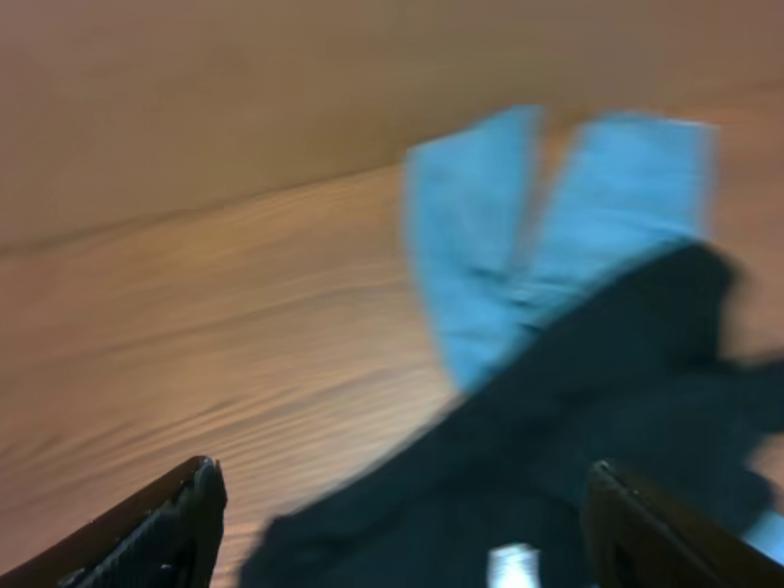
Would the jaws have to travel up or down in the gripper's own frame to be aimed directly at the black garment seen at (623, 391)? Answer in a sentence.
To aim directly at the black garment seen at (623, 391), the end effector must shift, in its own frame, down.
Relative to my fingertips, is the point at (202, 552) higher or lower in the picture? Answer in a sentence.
In the picture, the point at (202, 552) appears lower than the fingertips.
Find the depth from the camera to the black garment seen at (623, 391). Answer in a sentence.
The estimated depth of the black garment from the camera is 18.4 inches.
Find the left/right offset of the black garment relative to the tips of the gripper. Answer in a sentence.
Taken left-right from the claw, the black garment is located 7.6 inches to the right.
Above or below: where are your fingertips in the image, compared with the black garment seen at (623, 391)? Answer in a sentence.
In the image, the fingertips are below the black garment seen at (623, 391).
